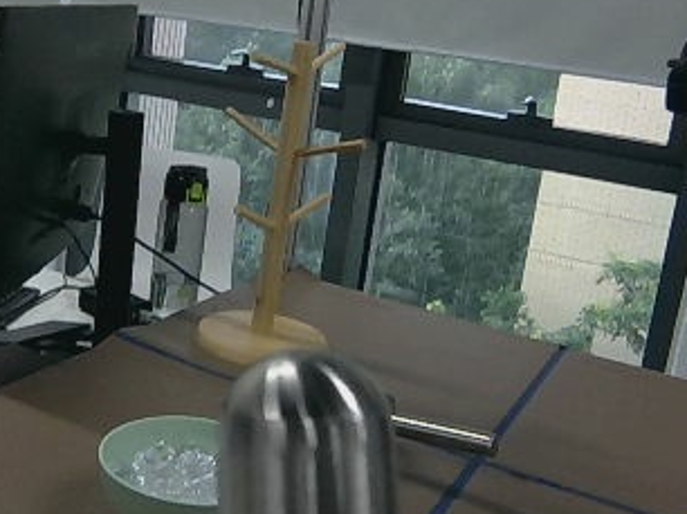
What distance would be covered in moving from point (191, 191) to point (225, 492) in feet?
4.283

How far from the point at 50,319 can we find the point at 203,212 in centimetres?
25.5

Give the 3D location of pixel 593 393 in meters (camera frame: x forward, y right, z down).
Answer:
(1.193, 0.272, 0.149)

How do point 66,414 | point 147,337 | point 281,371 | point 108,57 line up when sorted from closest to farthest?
point 281,371 < point 66,414 < point 147,337 < point 108,57

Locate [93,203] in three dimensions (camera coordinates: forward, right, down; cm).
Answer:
(133.3, -32.5, -6.9)

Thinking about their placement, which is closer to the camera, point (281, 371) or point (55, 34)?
point (281, 371)

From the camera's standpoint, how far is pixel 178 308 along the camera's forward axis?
56.57 inches

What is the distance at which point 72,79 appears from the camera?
113.3 cm

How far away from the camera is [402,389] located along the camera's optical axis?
1.116m

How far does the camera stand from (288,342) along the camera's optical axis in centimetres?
116.8

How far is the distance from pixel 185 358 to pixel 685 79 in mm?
554

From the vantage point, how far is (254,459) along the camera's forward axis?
0.131m

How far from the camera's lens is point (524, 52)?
2.519 metres

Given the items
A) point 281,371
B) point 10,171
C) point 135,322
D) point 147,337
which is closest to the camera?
point 281,371

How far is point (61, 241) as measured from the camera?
4.077ft

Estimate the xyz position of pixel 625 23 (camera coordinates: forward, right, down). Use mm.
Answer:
(2433, 641, -535)

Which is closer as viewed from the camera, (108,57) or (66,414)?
(66,414)

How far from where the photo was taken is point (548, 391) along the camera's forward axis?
1.179m

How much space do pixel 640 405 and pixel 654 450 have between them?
11.8cm

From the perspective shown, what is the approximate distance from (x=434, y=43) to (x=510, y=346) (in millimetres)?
1425

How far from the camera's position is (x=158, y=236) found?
1.450 m
